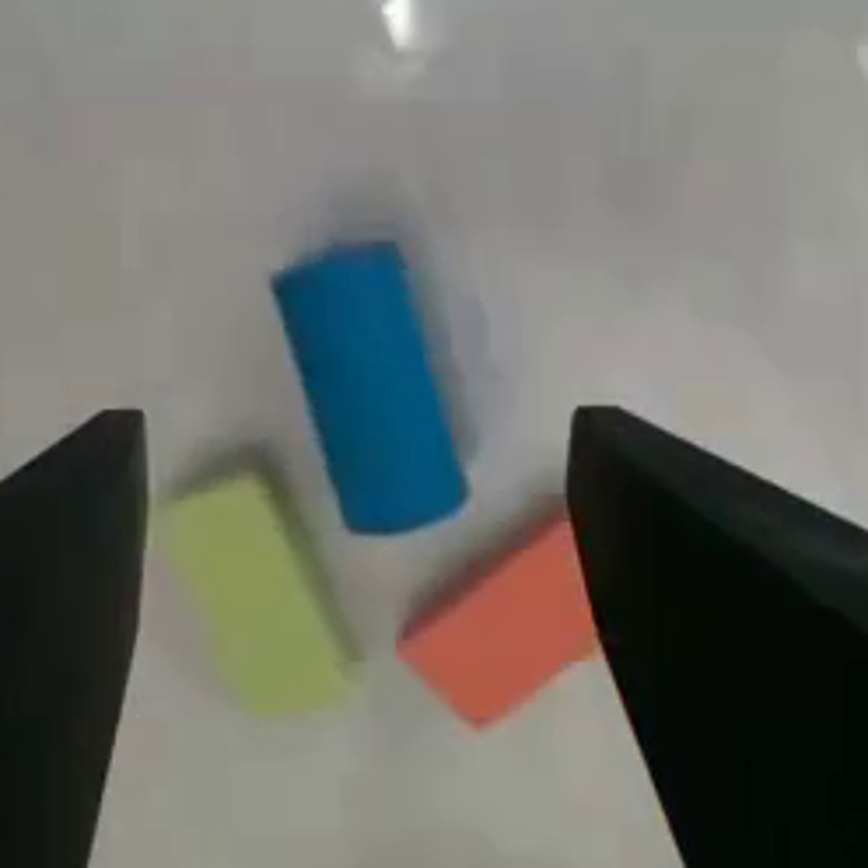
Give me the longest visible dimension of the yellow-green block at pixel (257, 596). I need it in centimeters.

Maybe 6.5 centimeters.

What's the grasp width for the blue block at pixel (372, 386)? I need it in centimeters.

2.9 centimeters

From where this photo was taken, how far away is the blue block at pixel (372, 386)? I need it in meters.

About 0.253 meters.

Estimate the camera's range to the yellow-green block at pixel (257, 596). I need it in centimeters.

Depth: 28.4 centimeters.

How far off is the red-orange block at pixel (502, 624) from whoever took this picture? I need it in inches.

Roughly 10.9 inches.

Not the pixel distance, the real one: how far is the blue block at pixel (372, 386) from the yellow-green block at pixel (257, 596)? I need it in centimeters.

Around 6.9 centimeters, point to point.

